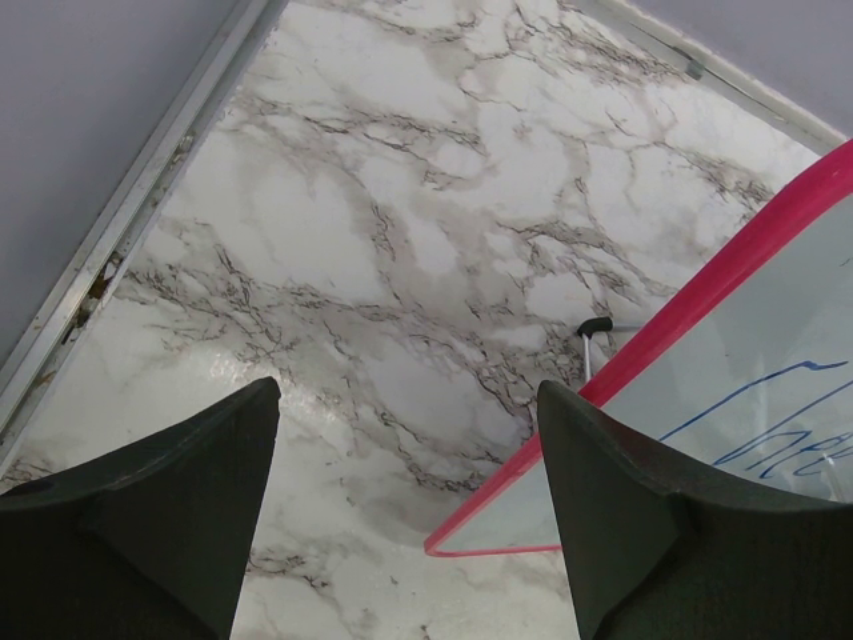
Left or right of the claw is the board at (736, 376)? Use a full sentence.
The side of the gripper that the board at (736, 376) is on is the right.
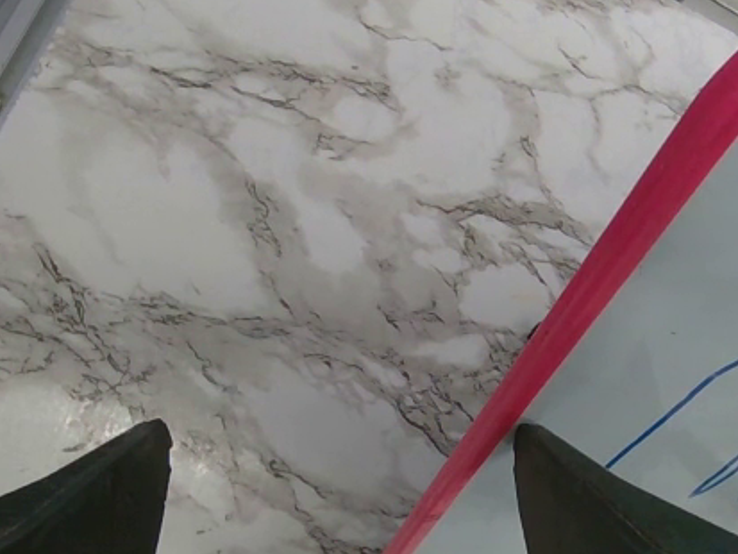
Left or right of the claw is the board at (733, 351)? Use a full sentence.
The side of the gripper that the board at (733, 351) is on is the right.
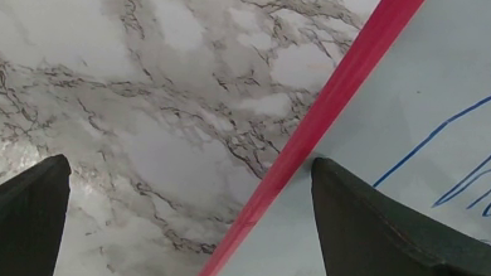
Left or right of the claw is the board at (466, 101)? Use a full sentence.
The side of the gripper that the board at (466, 101) is on is the right.
